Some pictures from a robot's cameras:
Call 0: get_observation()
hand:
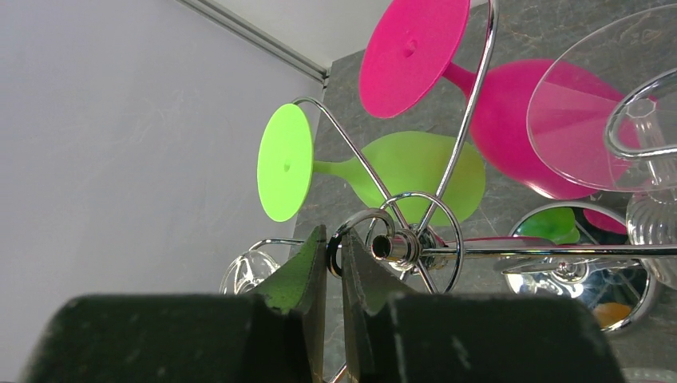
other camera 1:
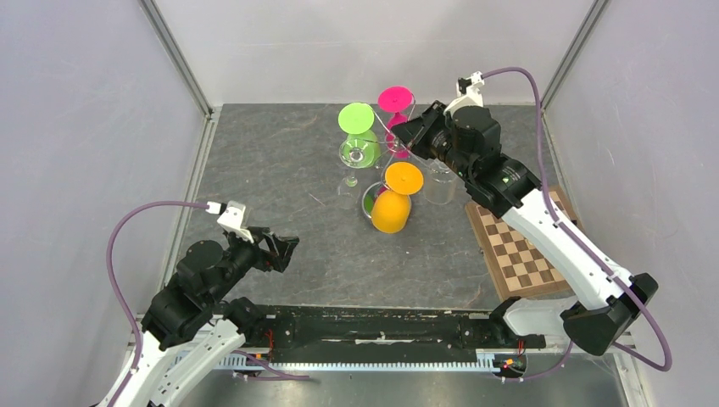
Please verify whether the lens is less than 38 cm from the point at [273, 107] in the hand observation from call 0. Nope.
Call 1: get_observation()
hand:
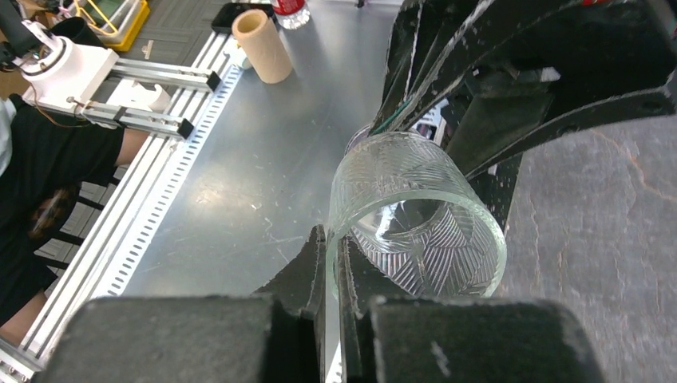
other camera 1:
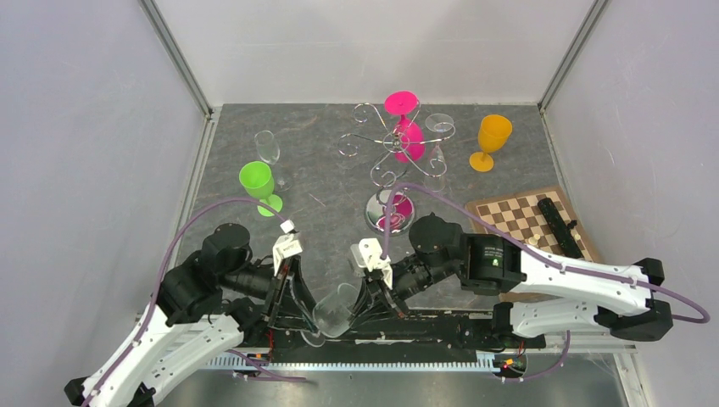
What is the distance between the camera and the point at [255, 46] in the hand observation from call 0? That's 83.1 cm.
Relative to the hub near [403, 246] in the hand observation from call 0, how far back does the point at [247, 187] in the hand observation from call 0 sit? My estimate is 66.7 cm.
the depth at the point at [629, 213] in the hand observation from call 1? The camera is 40.7 cm from the point at [629, 213] in the hand observation from call 1.
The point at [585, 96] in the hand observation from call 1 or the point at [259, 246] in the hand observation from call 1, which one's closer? Should be the point at [585, 96] in the hand observation from call 1.
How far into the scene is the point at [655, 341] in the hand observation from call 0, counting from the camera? Somewhere near 33.1 cm.
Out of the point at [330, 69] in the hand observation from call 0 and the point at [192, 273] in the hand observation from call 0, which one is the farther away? That would be the point at [330, 69] in the hand observation from call 0.
